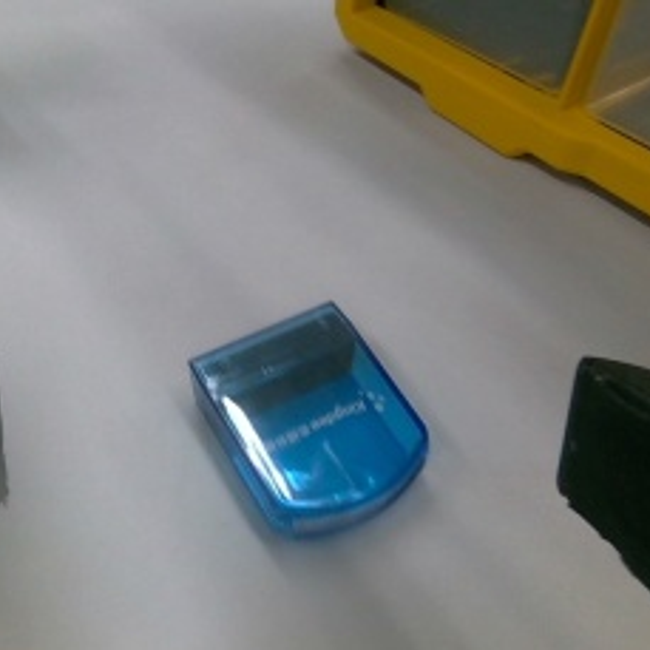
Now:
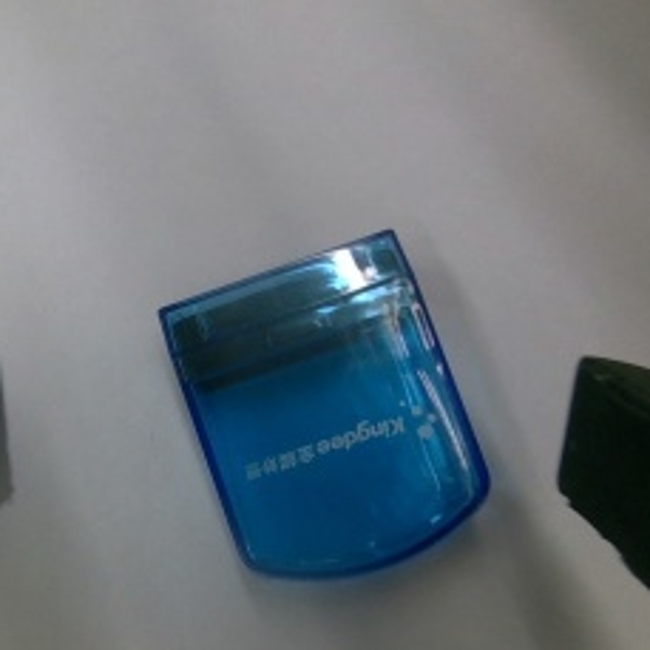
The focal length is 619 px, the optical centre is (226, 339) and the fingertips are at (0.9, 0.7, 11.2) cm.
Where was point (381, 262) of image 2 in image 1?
[330, 320]
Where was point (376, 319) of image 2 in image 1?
[334, 351]
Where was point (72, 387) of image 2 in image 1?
[112, 439]
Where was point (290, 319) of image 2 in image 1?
[277, 354]
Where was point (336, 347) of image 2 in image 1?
[310, 366]
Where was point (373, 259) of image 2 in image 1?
[323, 320]
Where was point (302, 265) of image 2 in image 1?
[283, 324]
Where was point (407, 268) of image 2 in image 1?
[347, 321]
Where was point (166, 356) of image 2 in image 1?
[191, 399]
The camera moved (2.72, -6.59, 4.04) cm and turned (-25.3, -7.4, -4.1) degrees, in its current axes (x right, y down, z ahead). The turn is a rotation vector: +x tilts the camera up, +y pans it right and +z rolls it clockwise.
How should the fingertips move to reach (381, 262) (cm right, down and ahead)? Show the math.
Same point in image 1: (330, 320)
Lens distortion: small
Without the rotation = (330, 320) rotated by (25.3, 7.4, 4.1) degrees = (446, 29)
Disparity in y = 29 − 262 = -233 px
Pixels from centre = 29 − 339 = -310 px
Depth = (focal length × move down − pixels from centre × move ahead) ÷ disparity = (619 × (-6.59) − (-310) × 4.04) ÷ (-233) = (-4079.21 − (-1252.4)) ÷ (-233) = -2826.81 ÷ (-233) = 12.1 cm
Right of the camera = (x − centre x) × depth ÷ focal length = (381 − 226) × 12.1 ÷ 619 = 3.0 cm
Down from the camera = (y − centre y) × depth ÷ focal length = (262 − 339) × 12.1 ÷ 619 = -1.5 cm
Offset = (right, down, depth) − fingertips = (3.0, -1.5, 12.1) − (0.9, 0.7, 11.2) = (2.1, -2.2, 0.9) cm
Would closing now pinch that exact spot? no
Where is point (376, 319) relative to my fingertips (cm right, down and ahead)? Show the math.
Same point in image 1: (334, 351)
Lens distortion: small
Without the rotation = (334, 351) rotated by (25.3, 7.4, 4.1) degrees = (444, 69)
Disparity in y = 69 − 319 = -250 px
Pixels from centre = 69 − 339 = -270 px
Depth = (focal length × move down − pixels from centre × move ahead) ÷ disparity = (619 × (-6.59) − (-270) × 4.04) ÷ (-250) = (-4079.21 − (-1090.8)) ÷ (-250) = -2988.41 ÷ (-250) = 12.0 cm
Right of the camera = (x − centre x) × depth ÷ focal length = (376 − 226) × 12.0 ÷ 619 = 2.9 cm
Down from the camera = (y − centre y) × depth ÷ focal length = (319 − 339) × 12.0 ÷ 619 = -0.4 cm
Offset = (right, down, depth) − fingertips = (2.9, -0.4, 12.0) − (0.9, 0.7, 11.2) = (2.0, -1.1, 0.8) cm
Would closing now pinch that exact spot? maybe
